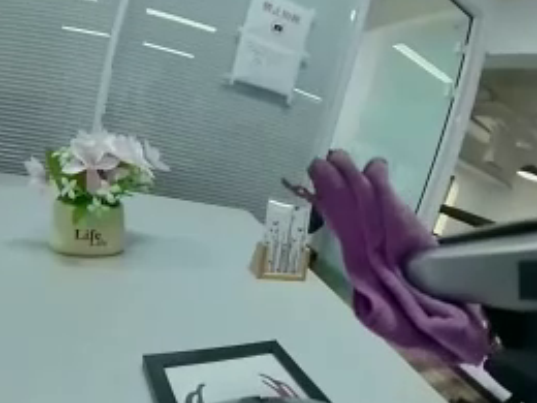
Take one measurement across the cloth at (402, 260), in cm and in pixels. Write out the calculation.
Actual size: about 5.7 cm
Edge pixels: (353, 292), (435, 239)
Apparent size = sqrt((435 - 353)^2 + (292 - 239)^2) = 98 px
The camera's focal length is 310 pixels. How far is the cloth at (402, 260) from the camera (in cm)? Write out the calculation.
Distance = focal length * actual size / apparent size = 310 * 5.7 / 98 = 18.0 cm
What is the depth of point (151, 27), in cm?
116.9
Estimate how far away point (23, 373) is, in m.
0.213
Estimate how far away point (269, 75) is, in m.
1.408
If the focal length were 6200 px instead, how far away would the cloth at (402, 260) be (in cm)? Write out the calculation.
Distance = focal length * actual size / apparent size = 6200 * 5.7 / 98 = 360.6 cm
